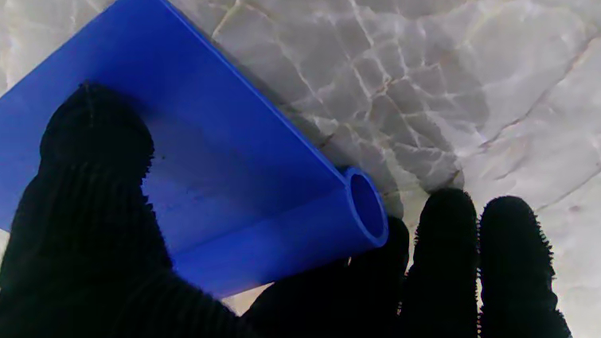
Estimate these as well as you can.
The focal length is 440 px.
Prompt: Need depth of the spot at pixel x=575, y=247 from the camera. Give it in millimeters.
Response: 214

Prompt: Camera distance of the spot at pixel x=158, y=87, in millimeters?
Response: 103

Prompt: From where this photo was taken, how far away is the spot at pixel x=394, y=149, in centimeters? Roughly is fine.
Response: 14

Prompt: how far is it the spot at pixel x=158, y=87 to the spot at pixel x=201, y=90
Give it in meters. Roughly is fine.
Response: 0.01

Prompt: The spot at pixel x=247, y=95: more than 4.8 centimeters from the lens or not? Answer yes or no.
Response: yes

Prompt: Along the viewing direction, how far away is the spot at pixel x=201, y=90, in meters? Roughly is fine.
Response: 0.10

